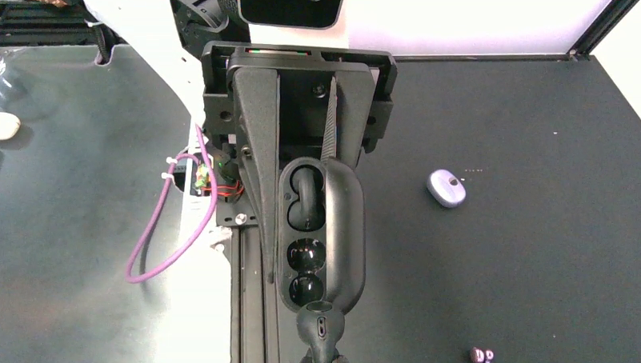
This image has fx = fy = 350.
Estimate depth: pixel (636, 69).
699 mm or so.
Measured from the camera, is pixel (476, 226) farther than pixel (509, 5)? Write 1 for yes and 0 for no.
0
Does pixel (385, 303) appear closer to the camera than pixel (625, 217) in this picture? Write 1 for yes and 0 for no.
1
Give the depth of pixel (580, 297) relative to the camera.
485 mm or so.
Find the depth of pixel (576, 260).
It's roughly 512 mm from the lens.
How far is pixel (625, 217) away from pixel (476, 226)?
Around 254 mm, point to point.
